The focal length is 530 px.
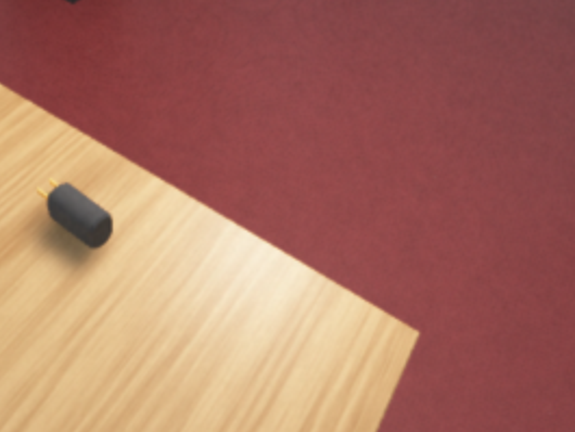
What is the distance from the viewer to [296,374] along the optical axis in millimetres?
414

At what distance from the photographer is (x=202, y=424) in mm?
376

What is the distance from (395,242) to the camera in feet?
4.90

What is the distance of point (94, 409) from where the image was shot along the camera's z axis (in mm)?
366

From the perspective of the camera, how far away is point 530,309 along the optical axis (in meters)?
1.47

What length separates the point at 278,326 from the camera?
434 millimetres

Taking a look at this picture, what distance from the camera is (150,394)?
0.38 meters

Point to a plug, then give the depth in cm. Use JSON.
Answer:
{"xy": [79, 213], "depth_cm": 41.2}

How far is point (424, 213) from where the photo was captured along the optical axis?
1.58 meters
